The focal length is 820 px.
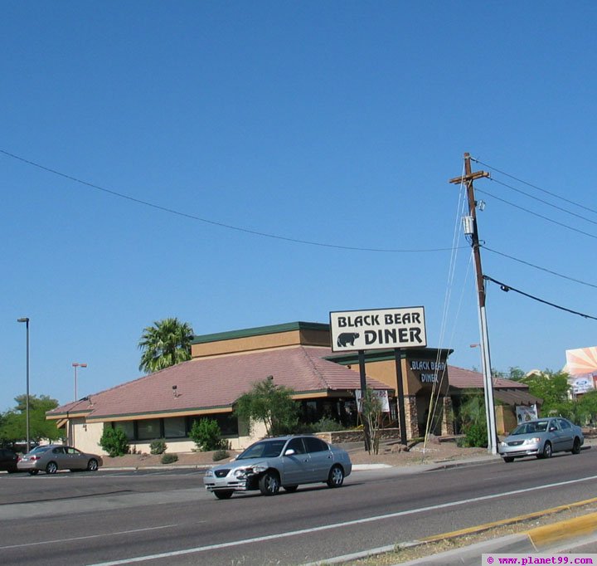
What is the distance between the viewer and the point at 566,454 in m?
34.1

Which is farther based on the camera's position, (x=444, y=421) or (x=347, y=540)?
(x=444, y=421)

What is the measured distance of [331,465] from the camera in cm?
2273

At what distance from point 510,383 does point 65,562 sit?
171 feet

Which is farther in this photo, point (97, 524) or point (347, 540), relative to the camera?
point (97, 524)

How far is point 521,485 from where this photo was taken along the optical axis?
755 inches

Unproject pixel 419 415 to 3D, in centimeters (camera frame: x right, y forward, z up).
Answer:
(725, 4916, -790)

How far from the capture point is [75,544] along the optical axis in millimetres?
13344

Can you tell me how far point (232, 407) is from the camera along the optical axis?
4353 cm

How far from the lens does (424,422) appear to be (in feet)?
162

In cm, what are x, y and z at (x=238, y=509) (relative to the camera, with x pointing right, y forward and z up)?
(-130, 1778, -490)

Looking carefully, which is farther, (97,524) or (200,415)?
(200,415)

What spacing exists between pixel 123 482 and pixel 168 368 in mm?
24535

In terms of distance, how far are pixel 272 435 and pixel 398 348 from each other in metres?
7.84

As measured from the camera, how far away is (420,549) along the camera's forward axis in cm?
968

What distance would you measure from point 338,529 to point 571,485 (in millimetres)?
7385

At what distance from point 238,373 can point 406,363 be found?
397 inches

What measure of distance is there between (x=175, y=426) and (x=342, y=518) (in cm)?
3454

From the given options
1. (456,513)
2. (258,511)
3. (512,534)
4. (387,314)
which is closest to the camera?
(512,534)

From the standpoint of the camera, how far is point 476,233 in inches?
1421

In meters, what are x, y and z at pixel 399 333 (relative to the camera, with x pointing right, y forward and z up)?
(4.81, 39.34, -2.40)

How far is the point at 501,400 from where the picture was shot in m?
50.5

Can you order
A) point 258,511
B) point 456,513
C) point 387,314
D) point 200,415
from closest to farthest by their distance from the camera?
1. point 456,513
2. point 258,511
3. point 387,314
4. point 200,415
